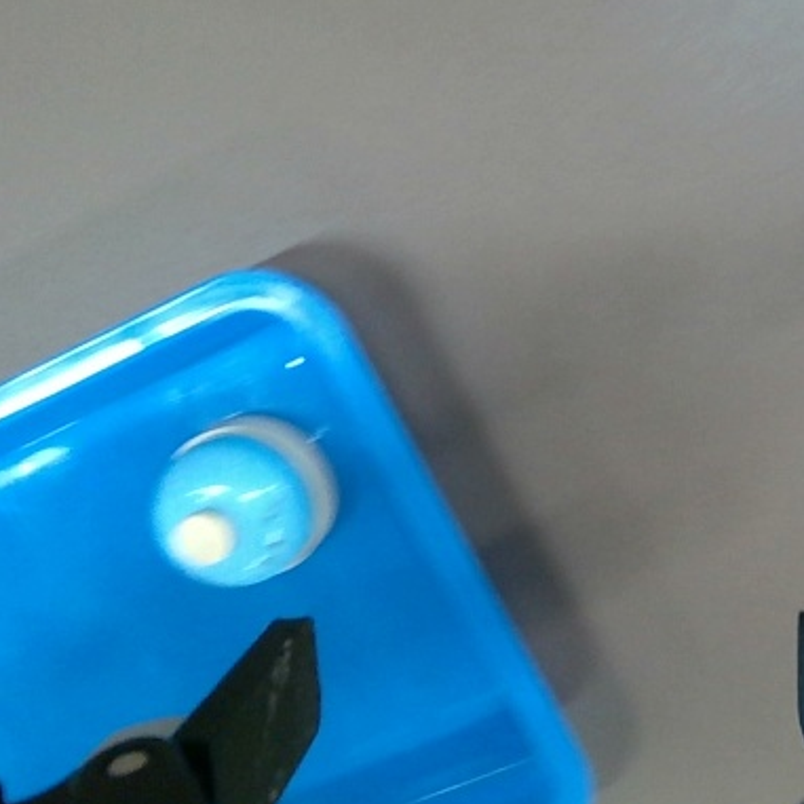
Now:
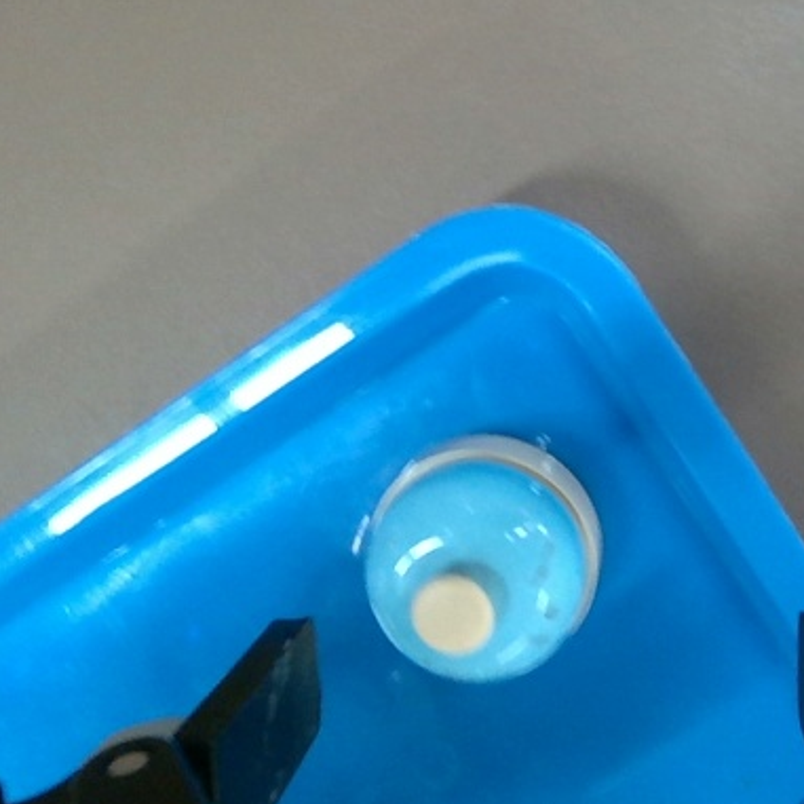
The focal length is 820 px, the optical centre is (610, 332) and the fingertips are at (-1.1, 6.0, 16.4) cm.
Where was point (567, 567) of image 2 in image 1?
[295, 518]
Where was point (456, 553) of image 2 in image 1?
[210, 502]
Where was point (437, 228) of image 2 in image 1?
[210, 285]
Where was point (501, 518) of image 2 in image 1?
[248, 481]
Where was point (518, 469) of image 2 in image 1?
[272, 449]
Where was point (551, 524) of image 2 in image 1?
[286, 490]
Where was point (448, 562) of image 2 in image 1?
[203, 507]
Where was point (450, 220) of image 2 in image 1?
[219, 281]
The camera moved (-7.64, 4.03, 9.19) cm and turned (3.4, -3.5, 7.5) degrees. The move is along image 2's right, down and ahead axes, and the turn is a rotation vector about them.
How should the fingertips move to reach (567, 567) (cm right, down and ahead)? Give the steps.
Same point in image 1: (295, 518)
Lens distortion: small
Without the rotation = (295, 518) rotated by (-3.4, 3.5, -7.5) degrees = (376, 602)
Parallax in x = 376 − 567 = -191 px
Pixels from centre = 376 − 610 = -234 px
Depth = (focal length × move right − pixels from centre × move ahead) / parallax = (820 × (-7.64) − (-234) × 9.19) / (-191) = (-6264.8 − (-2150.46)) / (-191) = -4114.34 / (-191) = 21.5 cm
Right of the camera = (x − centre x) × depth / focal length = (567 − 610) × 21.5 / 820 = -1.1 cm
Down from the camera = (y − centre y) × depth / focal length = (567 − 332) × 21.5 / 820 = 6.2 cm
From the fingertips = (right, down, depth) − fingertips = (-1.1, 6.2, 21.5) − (-1.1, 6.0, 16.4) = (0.0, 0.2, 5.1) cm
Would the fingertips close on that exact spot? no
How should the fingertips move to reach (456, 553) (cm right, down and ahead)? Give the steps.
Same point in image 1: (210, 502)
Lens distortion: small
Without the rotation = (210, 502) rotated by (-3.4, 3.5, -7.5) degrees = (293, 595)
Parallax in x = 293 − 456 = -163 px
Pixels from centre = 293 − 610 = -317 px
Depth = (focal length × move right − pixels from centre × move ahead) / parallax = (820 × (-7.64) − (-317) × 9.19) / (-163) = (-6264.8 − (-2913.23)) / (-163) = -3351.57 / (-163) = 20.6 cm
Right of the camera = (x − centre x) × depth / focal length = (456 − 610) × 20.6 / 820 = -3.9 cm
Down from the camera = (y − centre y) × depth / focal length = (553 − 332) × 20.6 / 820 = 5.6 cm
From the fingertips = (right, down, depth) − fingertips = (-3.9, 5.6, 20.6) − (-1.1, 6.0, 16.4) = (-2.8, -0.4, 4.2) cm
Would the fingertips close on that exact spot? no
